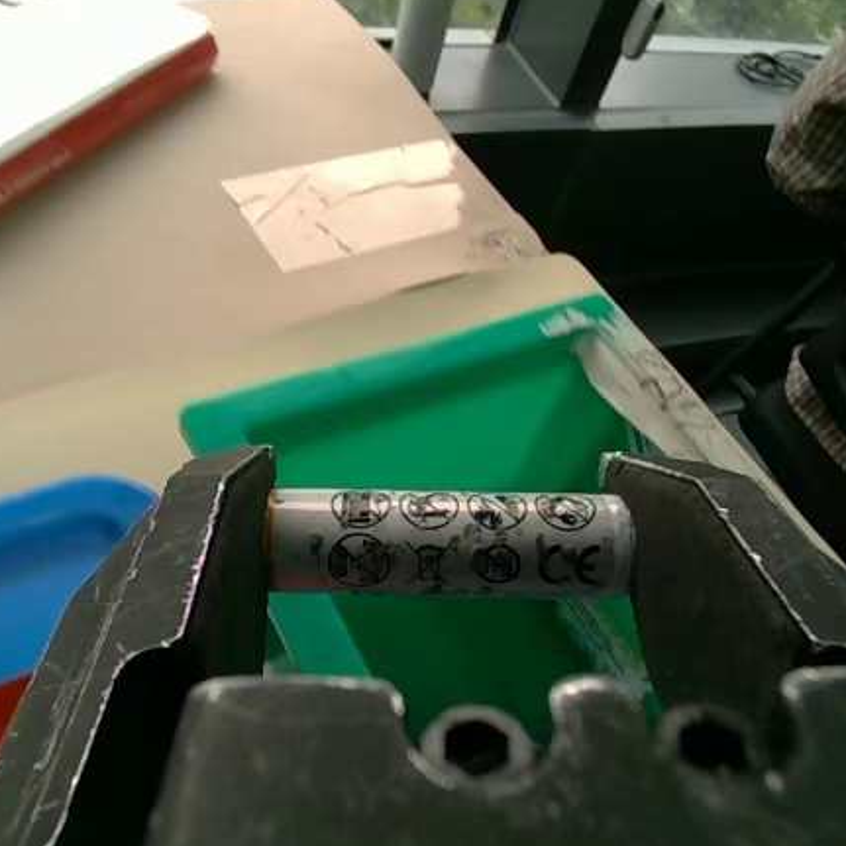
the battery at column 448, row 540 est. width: 1.3 cm
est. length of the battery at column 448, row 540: 4.6 cm
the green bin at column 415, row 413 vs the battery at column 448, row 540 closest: the battery
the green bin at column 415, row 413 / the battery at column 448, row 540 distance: 9.7 cm
